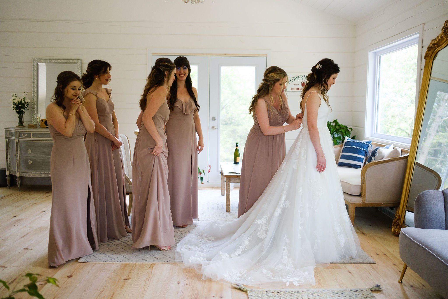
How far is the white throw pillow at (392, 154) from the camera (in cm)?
393.6
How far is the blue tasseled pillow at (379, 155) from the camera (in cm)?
420.7
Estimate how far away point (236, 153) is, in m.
5.102
